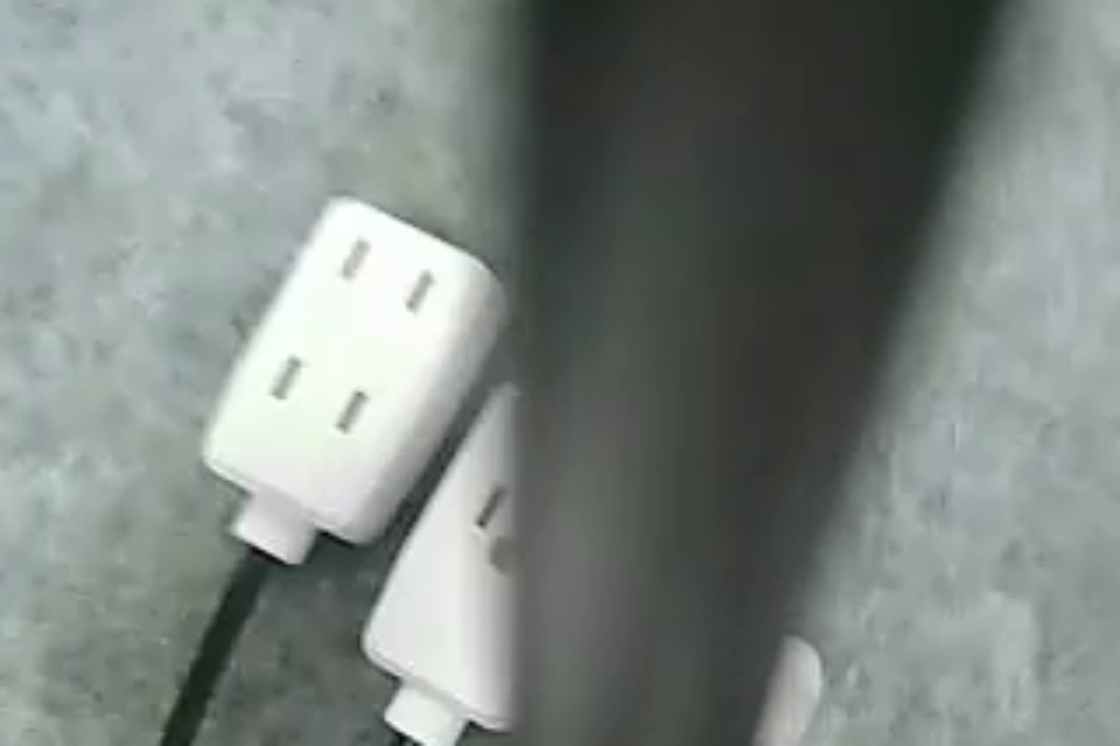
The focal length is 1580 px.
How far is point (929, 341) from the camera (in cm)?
25.9
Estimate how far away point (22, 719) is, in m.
0.264
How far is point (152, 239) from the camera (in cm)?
27.2
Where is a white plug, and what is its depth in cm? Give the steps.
Position in the image: (355, 369)
Opposite edges: (257, 543), (432, 236)
Size in pixels = sqrt((432 - 257)**2 + (543 - 236)**2) = 353 px
Actual size ~ 5.7 cm
Depth = focal length * actual size / size in pixels = 1580 * 5.7 / 353 = 25.5 cm
